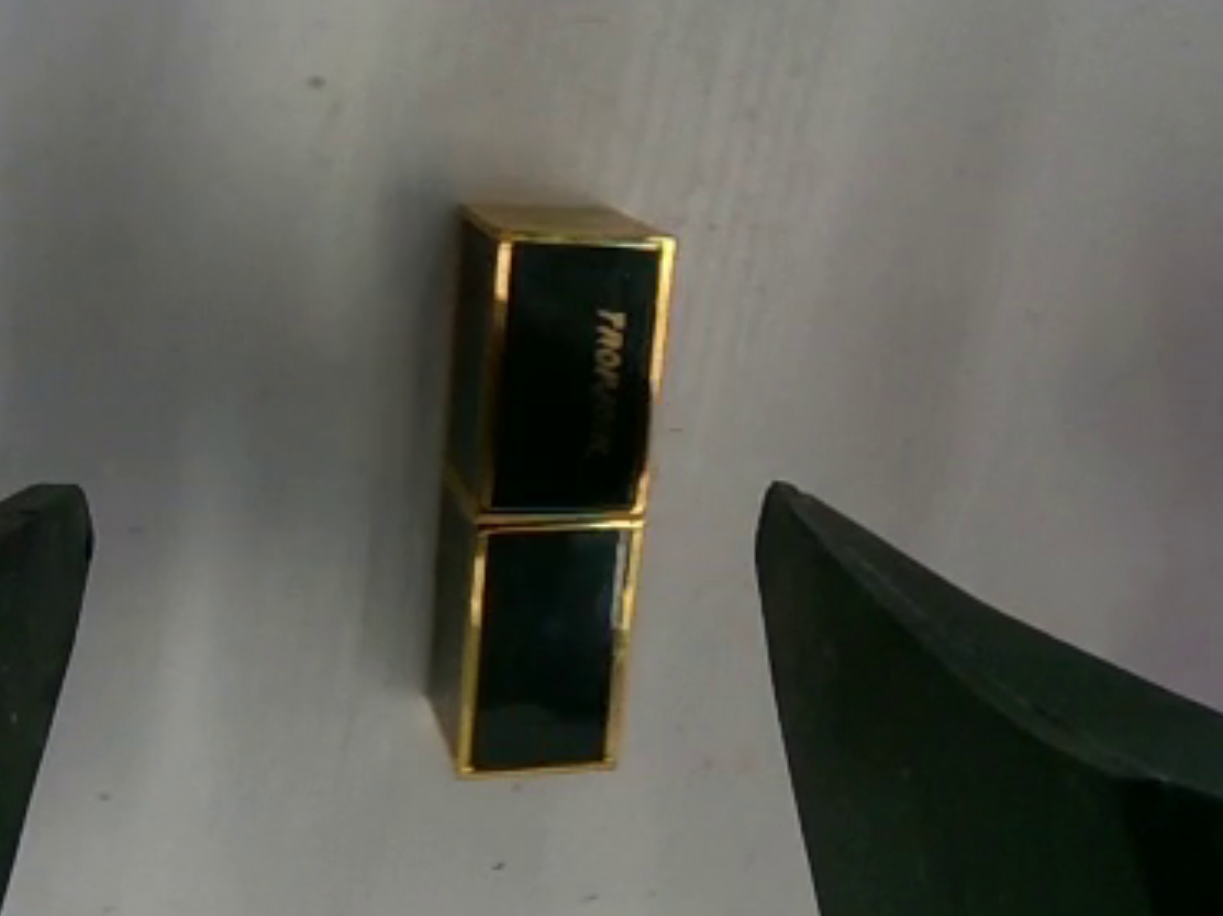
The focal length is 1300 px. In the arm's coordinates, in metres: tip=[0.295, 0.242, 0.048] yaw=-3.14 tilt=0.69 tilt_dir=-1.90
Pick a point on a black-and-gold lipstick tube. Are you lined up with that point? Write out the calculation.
Black-and-gold lipstick tube: at (555, 492)
Going straight down, the gripper lands at: (369, 440)
Error right in the image: about 0.019 m
Error up in the image: about -0.002 m
Image right, in the arm's axes = (cos(yaw), sin(yaw)) = (cos(-3.14), sin(-3.14)) = (-1.000, -0.002)
Image up, in the arm's axes = (-sin(yaw), cos(yaw)) = (0.002, -1.000)
Move = error right * image right + error up * image up = 0.019 * (-1.000, -0.002) + (-0.002) * (0.002, -1.000) = (-0.019, 0.002) m
Target = tip + move = (0.295, 0.242) + (-0.019, 0.002) = (0.276, 0.244) m
Distance to move = sqrt((-0.019)^2 + 0.002^2) = 0.019 m
Lined up (within 0.02 m)? 0.019 < 0.02, so yes
